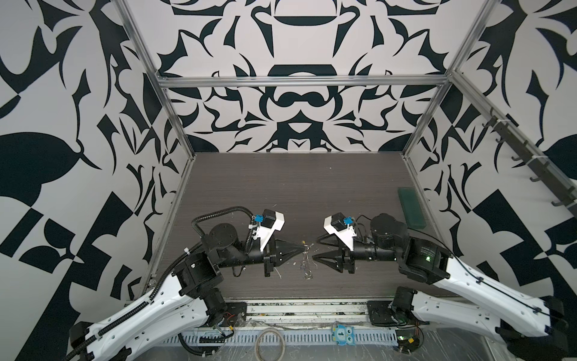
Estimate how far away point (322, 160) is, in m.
1.237
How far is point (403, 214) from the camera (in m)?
1.004
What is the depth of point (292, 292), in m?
0.803
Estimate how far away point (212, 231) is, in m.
0.473
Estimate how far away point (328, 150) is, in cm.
127.4
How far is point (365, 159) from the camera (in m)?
1.254
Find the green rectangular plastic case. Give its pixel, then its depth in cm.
(414, 215), 97.6 cm
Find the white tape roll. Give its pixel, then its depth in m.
(269, 329), 0.724 m
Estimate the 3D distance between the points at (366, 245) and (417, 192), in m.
0.732
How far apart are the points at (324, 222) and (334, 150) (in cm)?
79.0
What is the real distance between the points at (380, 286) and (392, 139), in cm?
74.6
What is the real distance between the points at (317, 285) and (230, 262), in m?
0.433
